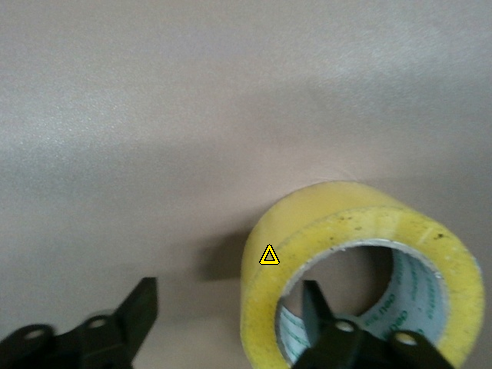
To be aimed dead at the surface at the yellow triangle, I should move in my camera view up.
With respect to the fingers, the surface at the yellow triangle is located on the right.
